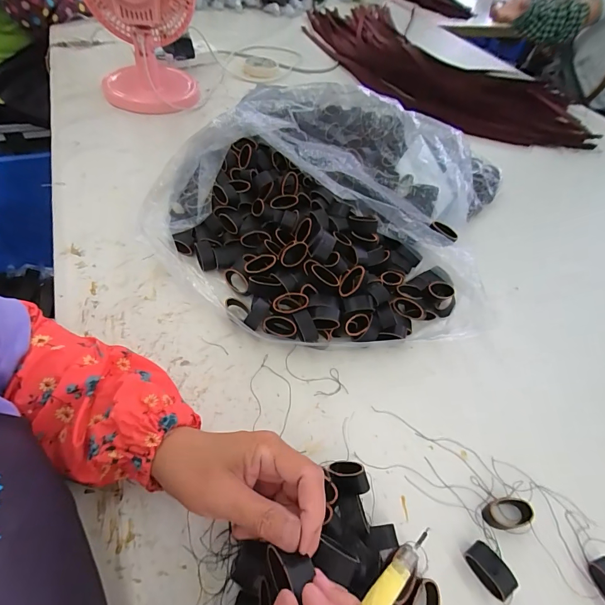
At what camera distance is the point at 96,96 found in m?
0.711

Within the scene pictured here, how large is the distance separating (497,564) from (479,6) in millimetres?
2187

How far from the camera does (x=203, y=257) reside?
467mm

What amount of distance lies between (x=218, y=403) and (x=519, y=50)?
205.0 centimetres

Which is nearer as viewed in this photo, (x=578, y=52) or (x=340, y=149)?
(x=340, y=149)

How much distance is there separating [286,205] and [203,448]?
1.157 feet

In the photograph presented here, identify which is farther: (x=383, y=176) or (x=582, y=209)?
(x=582, y=209)

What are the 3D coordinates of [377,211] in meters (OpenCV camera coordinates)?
(0.101, -0.121, 0.470)

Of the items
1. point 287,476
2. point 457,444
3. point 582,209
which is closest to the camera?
point 287,476

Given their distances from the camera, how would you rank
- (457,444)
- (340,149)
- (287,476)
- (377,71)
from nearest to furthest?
1. (287,476)
2. (457,444)
3. (340,149)
4. (377,71)

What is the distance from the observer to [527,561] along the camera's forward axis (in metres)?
0.301

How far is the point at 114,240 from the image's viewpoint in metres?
0.482

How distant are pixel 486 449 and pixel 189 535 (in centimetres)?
29.4

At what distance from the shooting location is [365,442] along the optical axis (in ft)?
1.172

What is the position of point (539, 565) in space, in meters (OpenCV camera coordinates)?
(0.202, 0.224, 0.299)

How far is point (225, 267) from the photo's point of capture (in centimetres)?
46.6

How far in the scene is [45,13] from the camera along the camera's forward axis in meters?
0.827

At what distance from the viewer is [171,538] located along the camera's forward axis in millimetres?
292

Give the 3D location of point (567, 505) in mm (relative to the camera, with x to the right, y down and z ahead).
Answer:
(251, 192, 331)

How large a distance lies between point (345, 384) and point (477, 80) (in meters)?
0.814

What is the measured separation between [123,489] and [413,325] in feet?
1.178

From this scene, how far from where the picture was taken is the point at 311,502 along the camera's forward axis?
221 mm

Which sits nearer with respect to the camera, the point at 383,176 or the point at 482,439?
the point at 482,439
